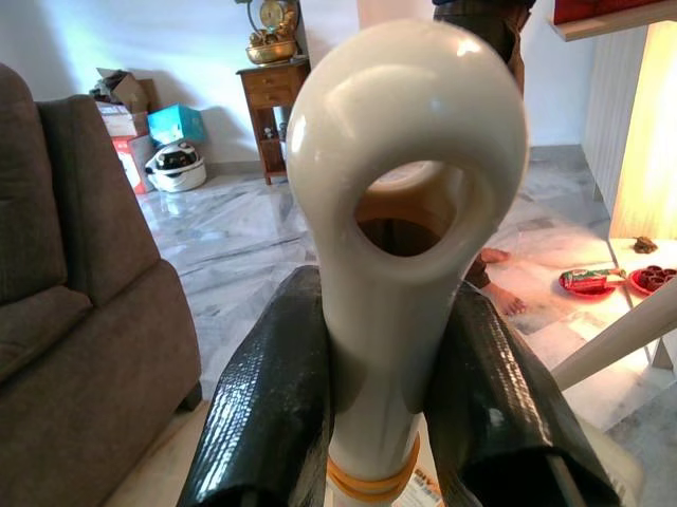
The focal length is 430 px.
From the viewpoint of this photo, the surface at [24, 367] is 0.765 meters away.
The camera sees the surface at [114, 224] at a depth of 0.876 meters.
Of the two, the surface at [371, 382] and the surface at [94, 363], the one nearest the camera is the surface at [371, 382].
